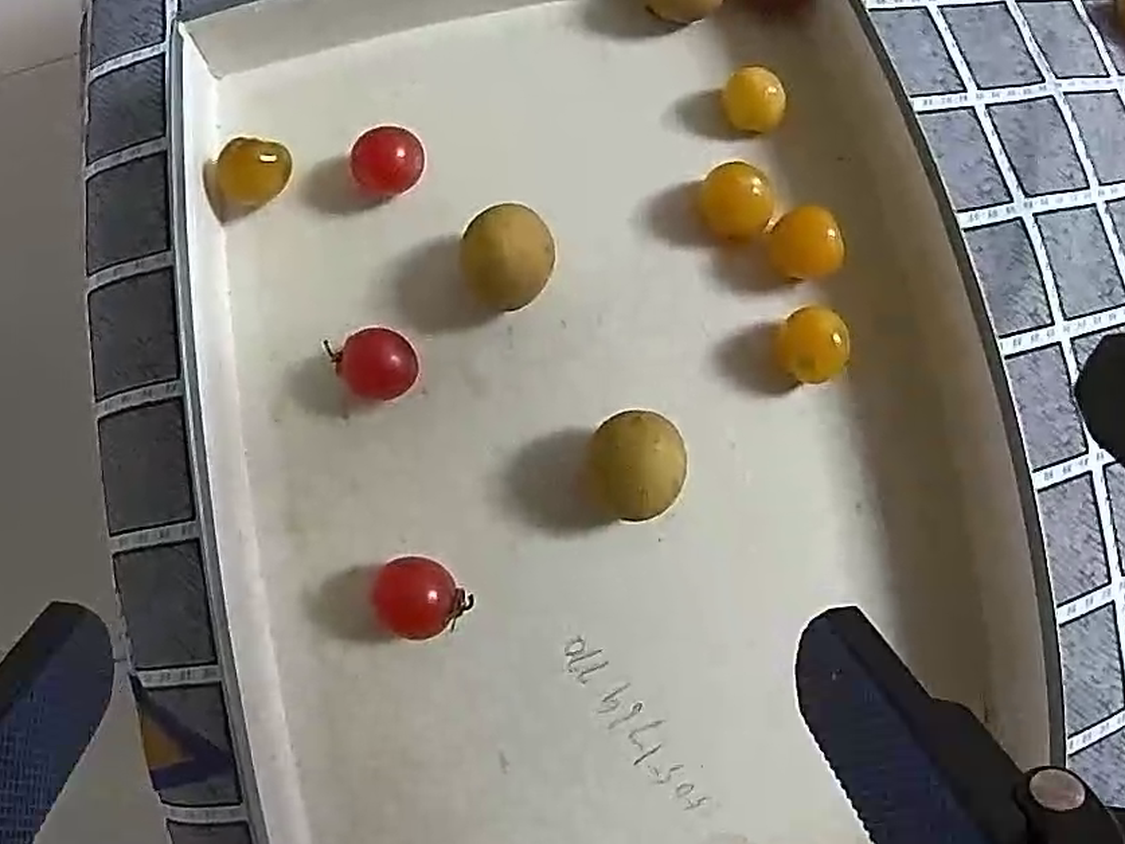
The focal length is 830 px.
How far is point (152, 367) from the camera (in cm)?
24.2
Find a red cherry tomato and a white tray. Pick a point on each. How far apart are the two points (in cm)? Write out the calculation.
Red cherry tomato: pixel (417, 597), depth ≈ 19.8 cm
White tray: pixel (461, 821), depth ≈ 20.0 cm
Gap in the image plane ≈ 6.7 cm
Depth gap = 20.0 - 19.8 = 0.2 cm
Distance = sqrt(gap in the image plane^2 + depth gap^2) = sqrt(6.7^2 + 0.2^2) = 6.7 cm
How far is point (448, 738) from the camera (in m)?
0.206
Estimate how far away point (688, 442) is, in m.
0.217
